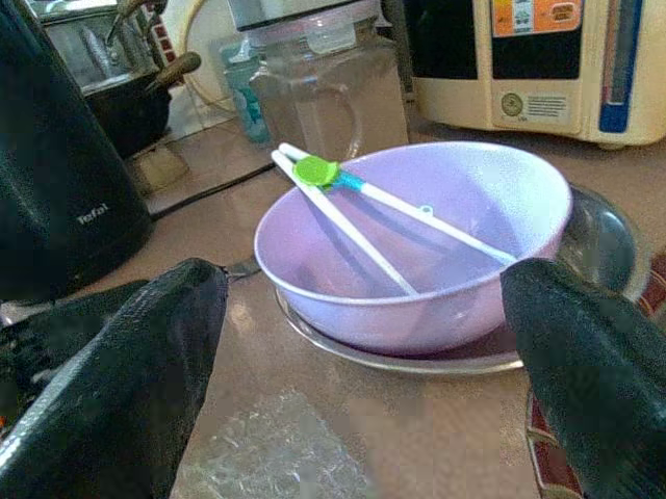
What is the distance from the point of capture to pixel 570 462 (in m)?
0.07

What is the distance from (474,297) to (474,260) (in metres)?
0.09

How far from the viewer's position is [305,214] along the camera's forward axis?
0.24m

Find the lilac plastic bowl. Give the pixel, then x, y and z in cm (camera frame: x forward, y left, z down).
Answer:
[417,243], at (25.7, -5.0, 0.0)

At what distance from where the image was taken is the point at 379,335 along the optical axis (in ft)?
0.55

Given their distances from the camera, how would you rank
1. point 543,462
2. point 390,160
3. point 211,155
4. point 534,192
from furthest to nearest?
1. point 211,155
2. point 390,160
3. point 534,192
4. point 543,462

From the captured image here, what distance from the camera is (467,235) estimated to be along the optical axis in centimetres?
21.8

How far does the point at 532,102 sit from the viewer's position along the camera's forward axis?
1.077 feet

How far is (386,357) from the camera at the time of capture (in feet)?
0.59

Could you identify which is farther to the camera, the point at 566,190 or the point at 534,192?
the point at 534,192

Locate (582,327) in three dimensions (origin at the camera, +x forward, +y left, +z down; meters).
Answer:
(0.070, -0.041, 0.014)

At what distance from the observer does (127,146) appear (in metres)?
0.49

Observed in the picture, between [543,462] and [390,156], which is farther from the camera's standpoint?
[390,156]

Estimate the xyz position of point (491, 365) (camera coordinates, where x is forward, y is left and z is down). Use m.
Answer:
(0.153, -0.057, 0.045)

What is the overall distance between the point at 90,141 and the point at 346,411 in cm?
29.7

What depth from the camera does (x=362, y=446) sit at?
0.560ft

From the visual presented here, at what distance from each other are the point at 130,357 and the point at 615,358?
0.07 m

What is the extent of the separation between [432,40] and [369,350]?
32.0 centimetres
